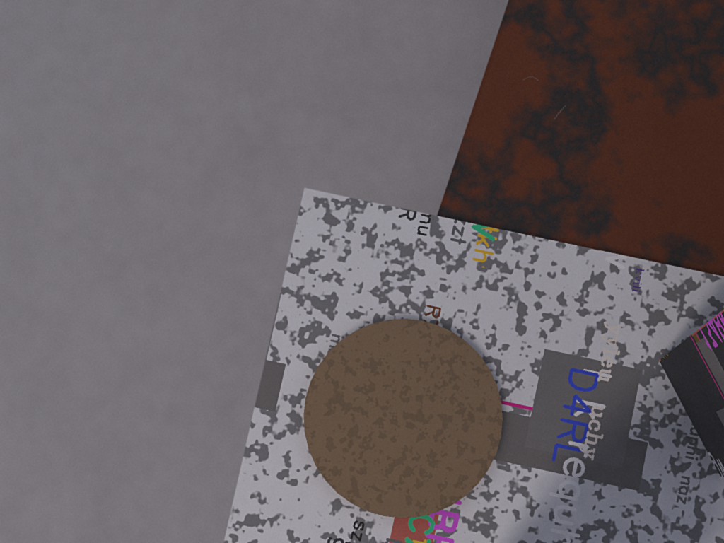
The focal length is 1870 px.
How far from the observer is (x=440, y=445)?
2.690 ft

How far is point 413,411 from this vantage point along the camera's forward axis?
822mm

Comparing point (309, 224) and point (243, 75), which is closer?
point (309, 224)

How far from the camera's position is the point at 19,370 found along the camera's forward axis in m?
1.53

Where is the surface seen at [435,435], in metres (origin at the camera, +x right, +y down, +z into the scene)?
(0.032, 0.072, 0.821)

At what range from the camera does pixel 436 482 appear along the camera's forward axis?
817 millimetres

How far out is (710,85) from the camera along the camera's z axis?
2.789 feet

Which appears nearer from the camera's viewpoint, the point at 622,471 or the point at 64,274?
the point at 622,471

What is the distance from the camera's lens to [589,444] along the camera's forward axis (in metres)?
0.82

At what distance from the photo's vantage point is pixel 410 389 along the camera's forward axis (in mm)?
824

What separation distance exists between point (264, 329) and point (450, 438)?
723 millimetres

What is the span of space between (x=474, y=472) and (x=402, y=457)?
32 mm

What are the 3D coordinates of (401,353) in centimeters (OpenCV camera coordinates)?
(1.8, 3.6, 82.6)

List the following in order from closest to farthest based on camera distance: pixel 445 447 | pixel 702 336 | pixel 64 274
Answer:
pixel 702 336 → pixel 445 447 → pixel 64 274

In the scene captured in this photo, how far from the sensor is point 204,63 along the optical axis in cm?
156.9

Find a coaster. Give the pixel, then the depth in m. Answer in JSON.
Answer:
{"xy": [403, 418], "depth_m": 0.822}

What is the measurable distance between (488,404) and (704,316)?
0.10 meters

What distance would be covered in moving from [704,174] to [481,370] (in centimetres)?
13.5
